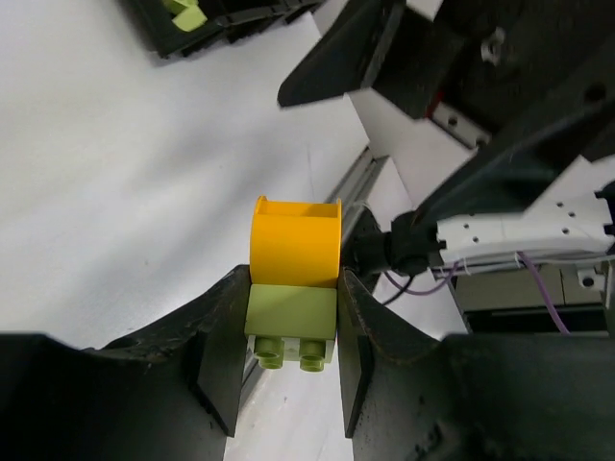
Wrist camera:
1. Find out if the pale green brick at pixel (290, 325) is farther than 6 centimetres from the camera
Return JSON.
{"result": true}
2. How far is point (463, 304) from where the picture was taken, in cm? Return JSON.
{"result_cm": 356.3}
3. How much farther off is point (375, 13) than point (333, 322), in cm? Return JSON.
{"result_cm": 5.9}
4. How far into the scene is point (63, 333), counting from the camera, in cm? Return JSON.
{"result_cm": 27.6}
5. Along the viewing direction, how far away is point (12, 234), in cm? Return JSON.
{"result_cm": 26.3}
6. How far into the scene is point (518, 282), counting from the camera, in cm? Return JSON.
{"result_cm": 338.9}
